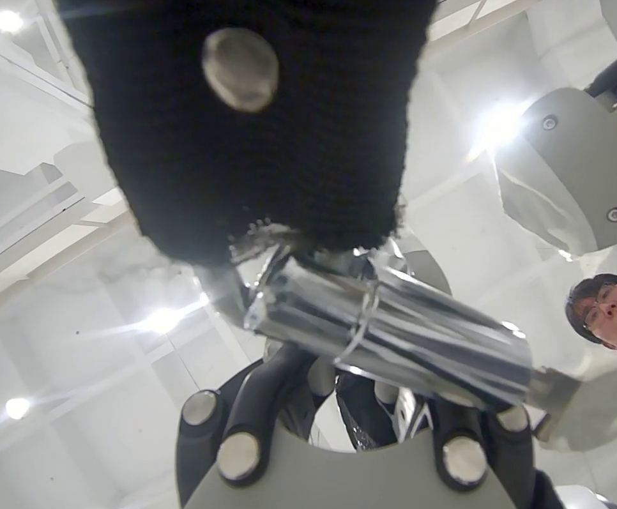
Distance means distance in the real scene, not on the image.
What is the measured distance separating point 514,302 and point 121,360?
16.531ft

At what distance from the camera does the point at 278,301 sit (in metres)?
0.06

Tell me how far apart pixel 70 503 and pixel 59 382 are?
1514 mm

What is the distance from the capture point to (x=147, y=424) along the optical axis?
163.61 inches

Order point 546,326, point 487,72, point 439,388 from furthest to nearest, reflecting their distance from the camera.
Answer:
1. point 487,72
2. point 546,326
3. point 439,388

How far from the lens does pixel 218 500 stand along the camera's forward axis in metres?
0.06

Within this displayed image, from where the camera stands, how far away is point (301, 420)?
0.08m

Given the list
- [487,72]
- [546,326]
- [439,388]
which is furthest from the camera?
[487,72]

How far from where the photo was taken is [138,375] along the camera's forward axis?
426.6 centimetres

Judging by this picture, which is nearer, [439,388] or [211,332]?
[439,388]

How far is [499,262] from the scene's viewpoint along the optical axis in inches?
131.89

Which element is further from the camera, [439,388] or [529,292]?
[529,292]

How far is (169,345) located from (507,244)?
4546 millimetres

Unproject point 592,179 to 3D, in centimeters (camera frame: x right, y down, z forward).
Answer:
(9.6, -2.5, 9.1)

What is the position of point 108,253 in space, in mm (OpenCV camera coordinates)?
(-2724, -5, 4445)

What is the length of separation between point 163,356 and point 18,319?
6.548ft

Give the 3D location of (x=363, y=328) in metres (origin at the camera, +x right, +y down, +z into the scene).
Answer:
(0.012, 0.015, 0.061)

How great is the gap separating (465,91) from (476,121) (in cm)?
48.2

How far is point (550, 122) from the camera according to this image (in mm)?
94

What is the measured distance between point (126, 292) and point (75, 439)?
6.474ft

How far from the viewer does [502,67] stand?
380.2cm

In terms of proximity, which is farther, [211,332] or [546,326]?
[211,332]

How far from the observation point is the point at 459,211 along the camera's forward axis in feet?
11.73
